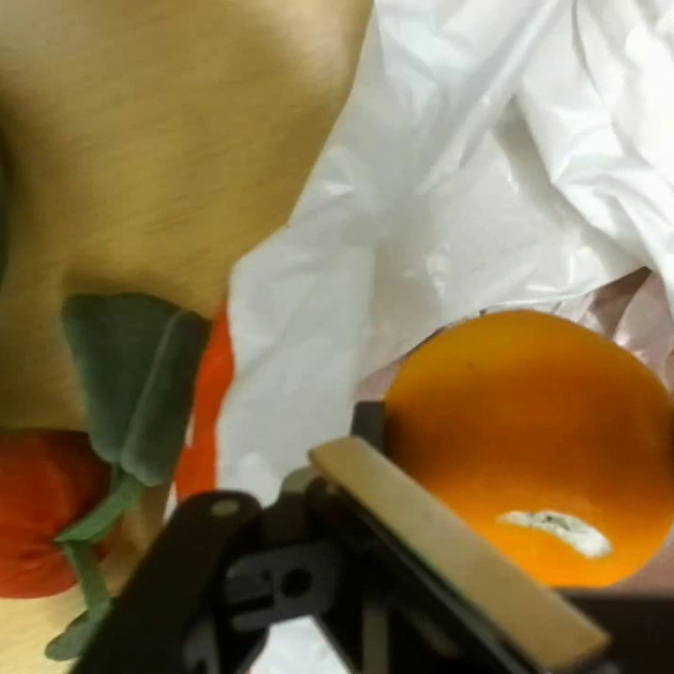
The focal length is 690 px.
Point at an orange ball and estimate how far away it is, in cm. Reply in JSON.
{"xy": [532, 402], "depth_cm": 14.3}
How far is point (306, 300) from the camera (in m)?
0.25
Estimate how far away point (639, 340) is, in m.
0.35
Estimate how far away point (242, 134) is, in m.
0.32
